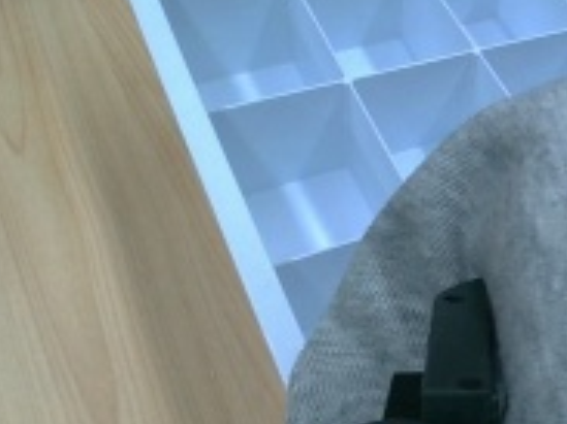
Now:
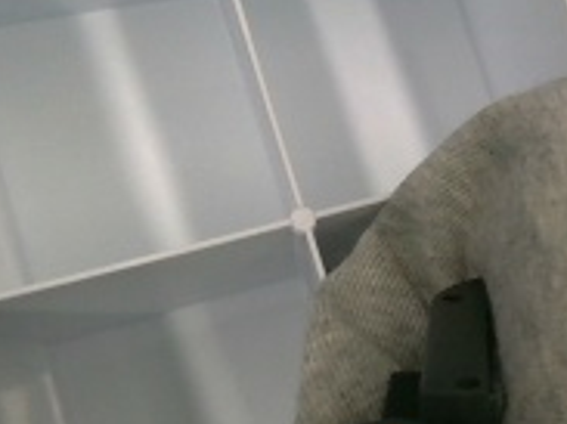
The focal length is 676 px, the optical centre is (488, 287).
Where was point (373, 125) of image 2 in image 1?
hidden
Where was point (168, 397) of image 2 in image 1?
hidden
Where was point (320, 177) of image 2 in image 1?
hidden
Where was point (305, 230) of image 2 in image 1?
hidden
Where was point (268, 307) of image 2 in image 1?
hidden
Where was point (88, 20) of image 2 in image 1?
[288, 188]
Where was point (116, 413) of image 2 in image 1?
hidden
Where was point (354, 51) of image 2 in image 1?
hidden
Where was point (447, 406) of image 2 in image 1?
on the gripper
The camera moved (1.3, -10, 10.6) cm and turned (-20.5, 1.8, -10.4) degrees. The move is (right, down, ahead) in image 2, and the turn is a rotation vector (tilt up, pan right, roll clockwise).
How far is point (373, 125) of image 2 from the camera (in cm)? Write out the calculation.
Match in image 1: hidden, so can't triangulate
Depth by eye: about 16.9 cm
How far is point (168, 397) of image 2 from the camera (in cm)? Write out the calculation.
Match in image 1: hidden, so can't triangulate
Depth by eye: about 14.9 cm
